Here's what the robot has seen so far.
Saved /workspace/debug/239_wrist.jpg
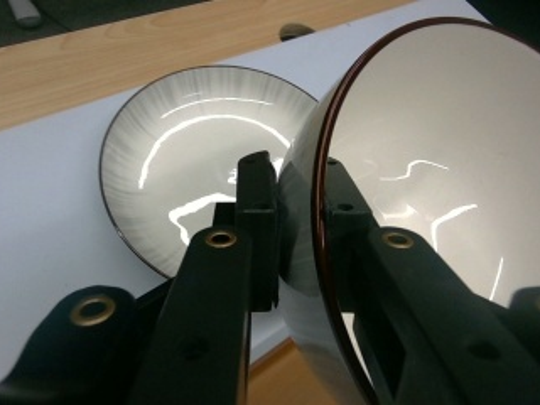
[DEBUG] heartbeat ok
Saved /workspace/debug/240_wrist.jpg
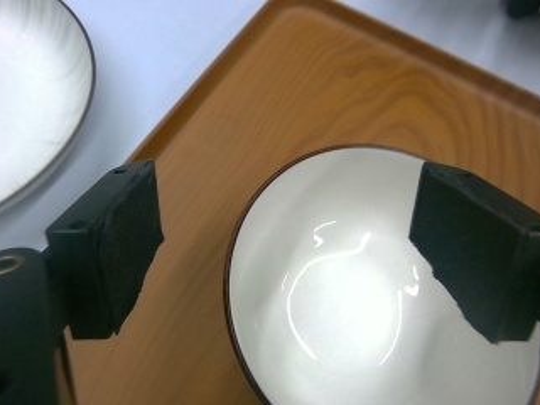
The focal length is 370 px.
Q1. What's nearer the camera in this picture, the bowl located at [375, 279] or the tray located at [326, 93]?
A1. the bowl

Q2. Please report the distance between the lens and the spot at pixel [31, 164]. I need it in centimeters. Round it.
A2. 19 cm

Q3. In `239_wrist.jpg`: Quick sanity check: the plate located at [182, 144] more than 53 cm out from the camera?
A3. no

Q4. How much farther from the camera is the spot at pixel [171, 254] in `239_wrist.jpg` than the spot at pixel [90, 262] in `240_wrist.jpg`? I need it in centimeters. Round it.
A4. 16 cm

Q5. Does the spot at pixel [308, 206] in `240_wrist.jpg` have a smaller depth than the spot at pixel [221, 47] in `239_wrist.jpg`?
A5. yes

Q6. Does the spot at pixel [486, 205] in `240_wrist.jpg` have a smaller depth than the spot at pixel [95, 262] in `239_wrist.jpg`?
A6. yes

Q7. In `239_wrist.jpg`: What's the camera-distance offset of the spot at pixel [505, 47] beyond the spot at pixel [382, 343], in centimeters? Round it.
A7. 7 cm

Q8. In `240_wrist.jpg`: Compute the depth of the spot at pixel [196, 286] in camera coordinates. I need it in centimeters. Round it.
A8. 18 cm

